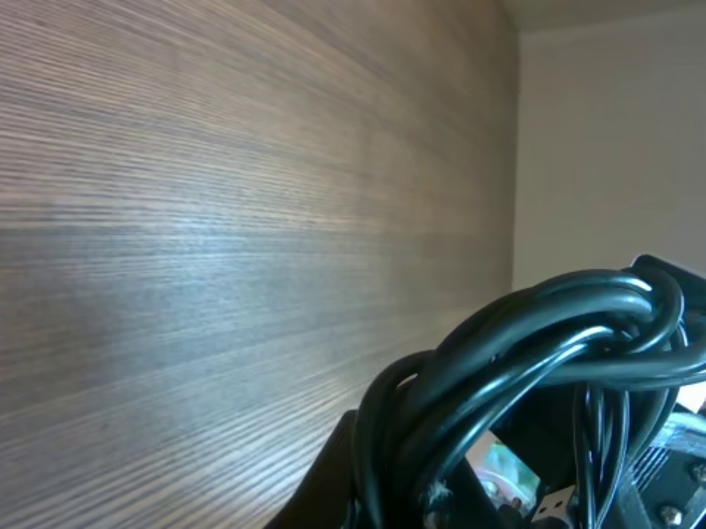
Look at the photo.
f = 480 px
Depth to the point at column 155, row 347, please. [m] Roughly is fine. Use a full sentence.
Relative to the camera, the point at column 155, row 347 sits at a depth of 0.27 meters.

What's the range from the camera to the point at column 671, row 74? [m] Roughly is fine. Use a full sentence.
The distance between the lens and the point at column 671, row 74 is 0.78 meters.

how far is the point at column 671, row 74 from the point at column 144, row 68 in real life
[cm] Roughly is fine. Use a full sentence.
distance from the point at column 144, row 68 to the point at column 671, row 74 is roughly 88 centimeters

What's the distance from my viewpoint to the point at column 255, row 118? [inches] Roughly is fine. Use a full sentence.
The camera sees the point at column 255, row 118 at a depth of 13 inches.

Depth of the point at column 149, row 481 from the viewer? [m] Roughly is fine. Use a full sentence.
Relative to the camera, the point at column 149, row 481 sits at a depth of 0.27 meters.

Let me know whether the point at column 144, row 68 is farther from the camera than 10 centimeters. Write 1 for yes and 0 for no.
1

